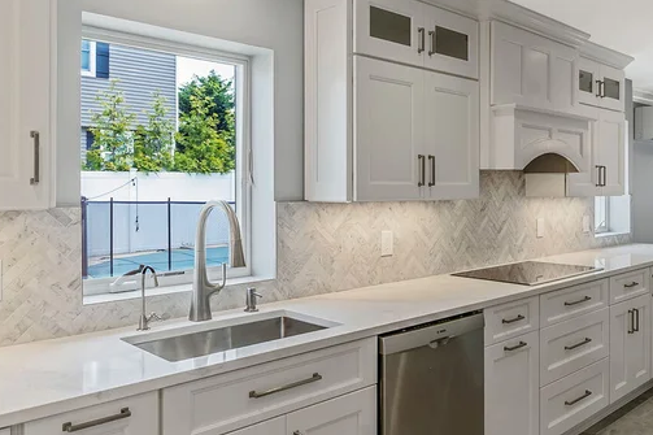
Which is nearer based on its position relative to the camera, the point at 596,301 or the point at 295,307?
the point at 295,307

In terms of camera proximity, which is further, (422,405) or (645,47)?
(645,47)

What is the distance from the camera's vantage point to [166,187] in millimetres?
2798

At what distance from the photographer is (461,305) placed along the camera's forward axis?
2671mm

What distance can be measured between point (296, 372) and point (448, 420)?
0.81m

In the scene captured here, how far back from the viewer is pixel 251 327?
102 inches

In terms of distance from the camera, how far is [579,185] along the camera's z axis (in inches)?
163

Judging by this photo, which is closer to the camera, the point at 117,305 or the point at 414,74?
the point at 117,305

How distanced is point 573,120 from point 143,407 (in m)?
3.14

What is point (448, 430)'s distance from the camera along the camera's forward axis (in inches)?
102

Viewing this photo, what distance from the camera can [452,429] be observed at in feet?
8.58

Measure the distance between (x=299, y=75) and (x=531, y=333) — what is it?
1.67 meters

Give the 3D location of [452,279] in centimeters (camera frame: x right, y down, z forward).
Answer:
(71, 34, 343)

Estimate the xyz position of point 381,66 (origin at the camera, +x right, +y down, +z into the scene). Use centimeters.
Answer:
(27, -70, 288)

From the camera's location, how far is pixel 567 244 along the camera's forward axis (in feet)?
15.2

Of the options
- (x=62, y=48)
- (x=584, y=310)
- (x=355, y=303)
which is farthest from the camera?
(x=584, y=310)

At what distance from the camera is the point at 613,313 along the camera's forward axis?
11.8ft

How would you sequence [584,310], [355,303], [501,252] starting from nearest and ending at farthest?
[355,303], [584,310], [501,252]

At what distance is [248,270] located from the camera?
2.98 metres

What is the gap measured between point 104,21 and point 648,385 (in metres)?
3.94

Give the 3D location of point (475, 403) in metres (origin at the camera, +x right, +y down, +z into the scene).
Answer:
(0.66, 0.80, 2.71)

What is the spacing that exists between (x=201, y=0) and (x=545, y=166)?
7.37 feet

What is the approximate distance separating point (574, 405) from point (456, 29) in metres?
2.13
